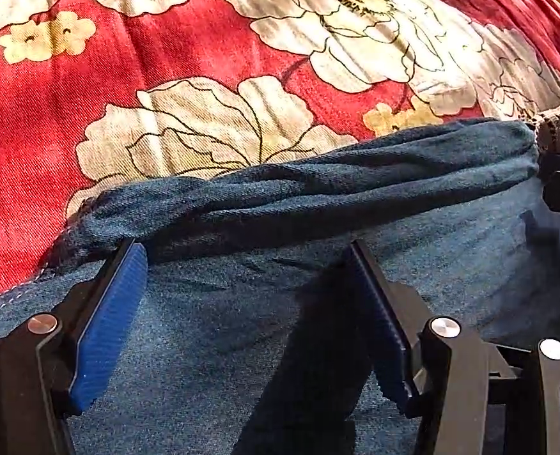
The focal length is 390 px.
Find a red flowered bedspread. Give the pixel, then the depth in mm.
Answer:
[50, 34], 130 mm

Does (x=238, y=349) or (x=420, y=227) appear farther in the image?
(x=420, y=227)

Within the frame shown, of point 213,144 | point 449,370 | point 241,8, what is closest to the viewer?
point 449,370

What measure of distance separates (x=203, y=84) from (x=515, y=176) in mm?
147

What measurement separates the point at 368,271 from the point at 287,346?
3.1 cm

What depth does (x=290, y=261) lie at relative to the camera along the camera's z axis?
0.390 feet

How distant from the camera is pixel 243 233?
0.117 metres

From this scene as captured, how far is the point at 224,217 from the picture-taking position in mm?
115

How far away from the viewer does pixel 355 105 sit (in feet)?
0.507

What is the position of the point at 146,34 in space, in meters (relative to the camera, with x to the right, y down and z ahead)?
(-0.056, -0.080, 0.143)

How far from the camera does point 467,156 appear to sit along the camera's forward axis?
152 mm

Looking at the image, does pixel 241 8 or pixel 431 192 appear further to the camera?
pixel 241 8

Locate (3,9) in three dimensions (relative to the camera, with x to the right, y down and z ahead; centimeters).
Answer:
(-12.7, -9.5, 12.7)

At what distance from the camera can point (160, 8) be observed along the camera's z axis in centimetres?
15.2

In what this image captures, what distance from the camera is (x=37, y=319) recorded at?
2.82 inches

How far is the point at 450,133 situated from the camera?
0.500ft

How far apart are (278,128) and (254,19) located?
0.067m

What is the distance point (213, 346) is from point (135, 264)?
31 mm
